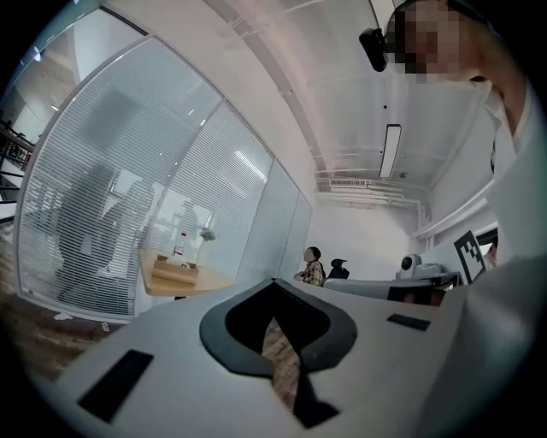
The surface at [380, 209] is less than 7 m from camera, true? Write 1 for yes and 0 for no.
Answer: 1
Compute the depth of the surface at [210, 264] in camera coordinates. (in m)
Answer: 1.21
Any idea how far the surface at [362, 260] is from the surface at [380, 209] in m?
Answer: 1.51
